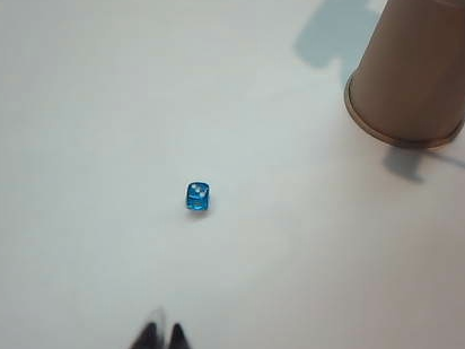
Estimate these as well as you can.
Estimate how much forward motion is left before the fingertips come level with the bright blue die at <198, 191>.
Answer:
Roughly 0.158 meters.
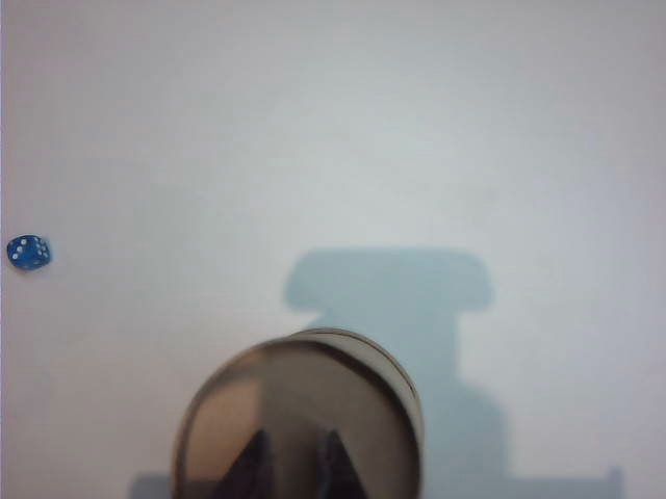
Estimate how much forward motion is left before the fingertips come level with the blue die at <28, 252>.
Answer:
Roughly 0.105 meters.
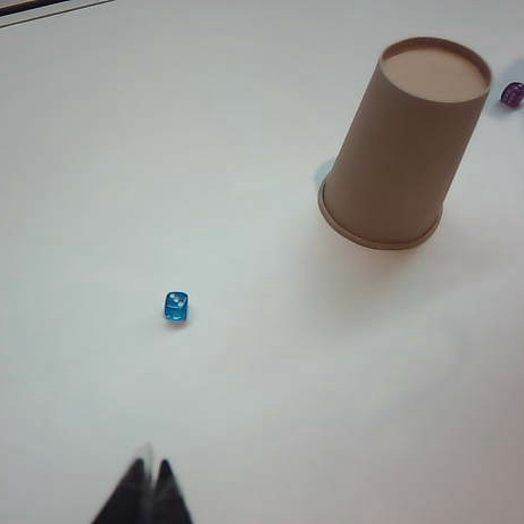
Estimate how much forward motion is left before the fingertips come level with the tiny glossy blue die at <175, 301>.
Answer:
Roughly 0.159 meters.
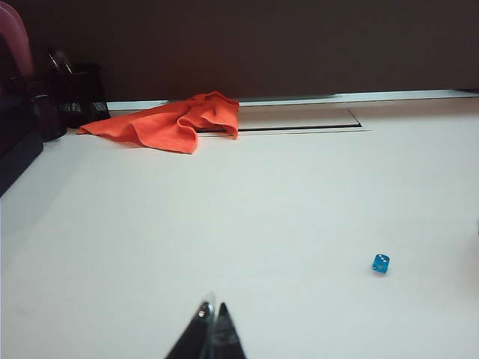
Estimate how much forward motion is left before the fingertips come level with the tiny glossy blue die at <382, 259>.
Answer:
Roughly 0.161 meters.
